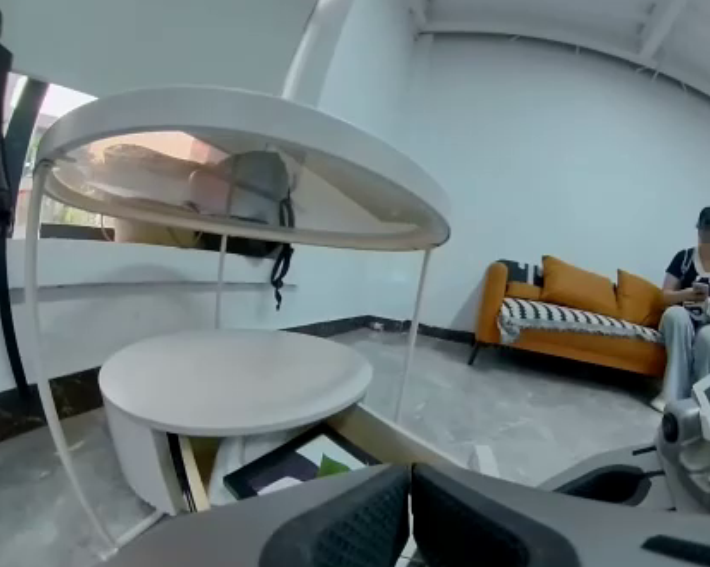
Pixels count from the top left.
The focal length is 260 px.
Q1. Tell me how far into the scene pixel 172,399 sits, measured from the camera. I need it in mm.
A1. Roughly 256 mm.

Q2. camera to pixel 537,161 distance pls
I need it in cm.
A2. Roughly 162.5 cm.

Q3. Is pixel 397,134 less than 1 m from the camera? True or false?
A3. False.

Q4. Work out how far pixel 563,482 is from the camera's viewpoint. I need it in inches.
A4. Roughly 4.0 in.

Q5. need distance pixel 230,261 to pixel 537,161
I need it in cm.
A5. Roughly 207.7 cm.

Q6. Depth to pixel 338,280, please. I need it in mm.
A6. Roughly 1525 mm.

